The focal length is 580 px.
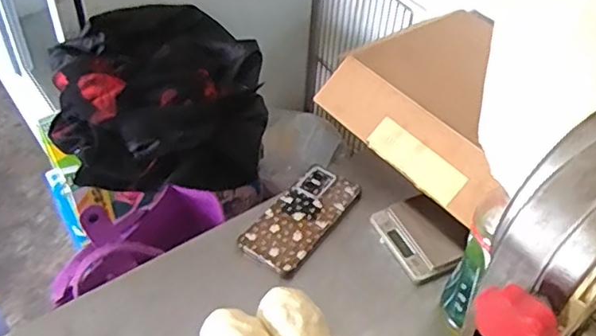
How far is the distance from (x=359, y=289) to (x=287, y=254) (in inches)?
3.58

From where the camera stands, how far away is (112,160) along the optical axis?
92.1 centimetres

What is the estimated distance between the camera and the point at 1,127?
6.229ft

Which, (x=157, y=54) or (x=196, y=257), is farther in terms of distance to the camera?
(x=157, y=54)

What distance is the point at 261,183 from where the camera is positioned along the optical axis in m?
1.140

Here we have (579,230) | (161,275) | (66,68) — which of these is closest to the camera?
(579,230)

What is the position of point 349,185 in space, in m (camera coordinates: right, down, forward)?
(0.068, 0.023, 0.767)

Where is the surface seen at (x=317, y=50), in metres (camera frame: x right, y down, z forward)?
(0.047, -0.278, 1.364)

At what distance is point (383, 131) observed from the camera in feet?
2.536

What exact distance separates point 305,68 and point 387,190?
2.131ft

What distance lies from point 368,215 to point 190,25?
22.00 inches

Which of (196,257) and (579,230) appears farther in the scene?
(196,257)

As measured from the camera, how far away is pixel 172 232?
91.9 cm

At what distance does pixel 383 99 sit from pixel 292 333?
0.339m

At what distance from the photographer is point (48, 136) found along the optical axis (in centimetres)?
96.7

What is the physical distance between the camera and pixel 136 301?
2.132 feet

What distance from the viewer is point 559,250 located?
0.298 metres

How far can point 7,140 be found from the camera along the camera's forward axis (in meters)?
1.852

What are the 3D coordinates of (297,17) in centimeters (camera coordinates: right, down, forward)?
(-0.2, -33.9, 128.8)

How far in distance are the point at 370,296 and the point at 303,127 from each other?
1.581 feet

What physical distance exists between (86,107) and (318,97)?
0.391 meters

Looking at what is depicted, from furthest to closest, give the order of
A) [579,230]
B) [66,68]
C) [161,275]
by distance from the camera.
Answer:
[66,68]
[161,275]
[579,230]
